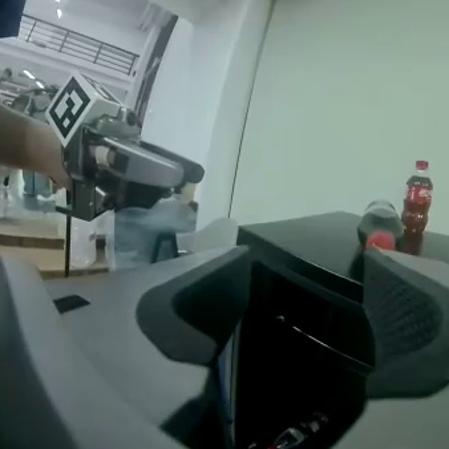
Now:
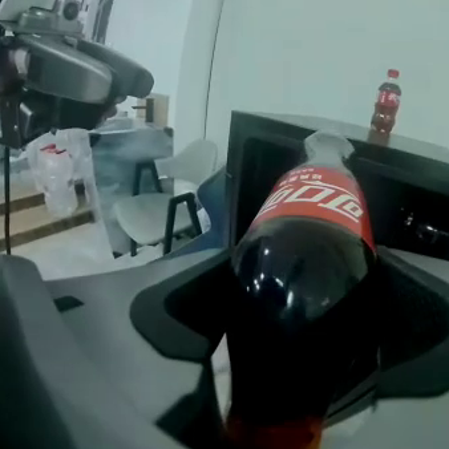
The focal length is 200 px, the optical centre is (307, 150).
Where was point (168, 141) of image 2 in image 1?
[191, 215]
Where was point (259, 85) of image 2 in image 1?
[285, 167]
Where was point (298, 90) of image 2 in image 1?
[323, 174]
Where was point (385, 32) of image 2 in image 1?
[410, 111]
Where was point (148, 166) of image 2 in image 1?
[168, 238]
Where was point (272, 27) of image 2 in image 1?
[298, 110]
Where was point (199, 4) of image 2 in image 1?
[231, 87]
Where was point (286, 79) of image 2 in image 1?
[311, 162]
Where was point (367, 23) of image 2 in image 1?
[390, 103]
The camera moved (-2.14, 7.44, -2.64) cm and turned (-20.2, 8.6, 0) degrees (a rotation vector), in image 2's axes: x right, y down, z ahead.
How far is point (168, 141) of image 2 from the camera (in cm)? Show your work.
Same point in image 1: (191, 215)
Lens distortion: too large to triangulate
Estimated depth ~ 114.0 cm
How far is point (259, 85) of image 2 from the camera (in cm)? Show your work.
Same point in image 1: (285, 167)
Lens distortion: small
Corrected for the turn = (285, 167) rotated by (20.2, -8.6, 0) degrees = (252, 94)
Shift in y = 94 - 85 = 9 px, too small to triangulate
Estimated depth ~ 110.8 cm
